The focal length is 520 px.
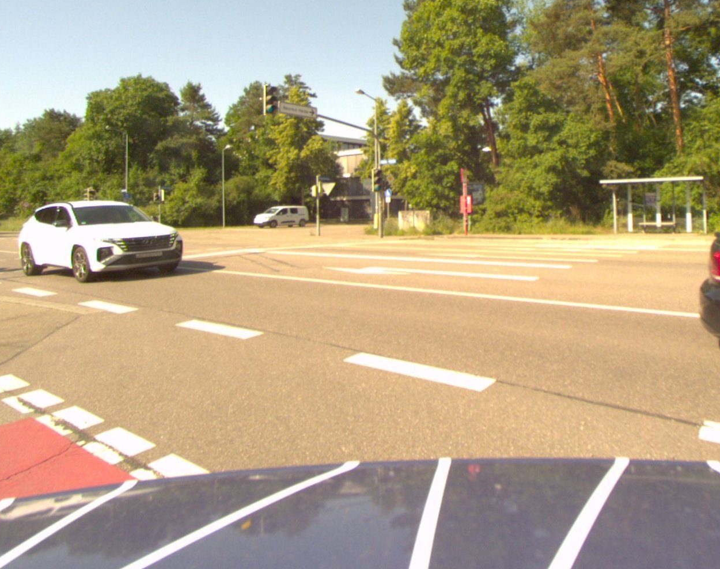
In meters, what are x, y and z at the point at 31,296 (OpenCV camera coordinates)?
(-5.93, 0.11, 11.06)

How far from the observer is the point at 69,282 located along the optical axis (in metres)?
12.7

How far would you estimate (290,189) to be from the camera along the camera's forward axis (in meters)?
53.6

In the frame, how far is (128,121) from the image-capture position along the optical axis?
5398cm

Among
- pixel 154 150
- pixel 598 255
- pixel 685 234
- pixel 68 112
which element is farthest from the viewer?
pixel 68 112

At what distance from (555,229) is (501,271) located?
15294mm

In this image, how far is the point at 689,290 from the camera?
3888mm

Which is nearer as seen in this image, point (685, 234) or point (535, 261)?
point (685, 234)

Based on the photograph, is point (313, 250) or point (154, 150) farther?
point (154, 150)

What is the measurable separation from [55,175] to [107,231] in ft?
204

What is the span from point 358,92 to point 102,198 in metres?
33.5

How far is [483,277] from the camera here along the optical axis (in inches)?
383

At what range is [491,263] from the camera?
11.7 metres

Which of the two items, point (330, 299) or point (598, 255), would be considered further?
point (598, 255)

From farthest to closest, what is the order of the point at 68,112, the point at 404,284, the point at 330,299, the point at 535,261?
the point at 68,112 > the point at 535,261 > the point at 404,284 > the point at 330,299

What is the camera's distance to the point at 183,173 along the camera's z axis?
181ft

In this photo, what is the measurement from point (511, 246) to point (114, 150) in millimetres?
50095

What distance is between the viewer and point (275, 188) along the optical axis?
54.1 meters

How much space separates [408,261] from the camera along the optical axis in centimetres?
1312

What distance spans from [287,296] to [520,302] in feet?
13.0

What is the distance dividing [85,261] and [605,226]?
893 inches

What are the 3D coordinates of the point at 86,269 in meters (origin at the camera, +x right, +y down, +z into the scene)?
(-5.08, -0.40, 11.11)

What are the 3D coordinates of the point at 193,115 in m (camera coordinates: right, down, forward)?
(-16.94, -17.83, 56.25)
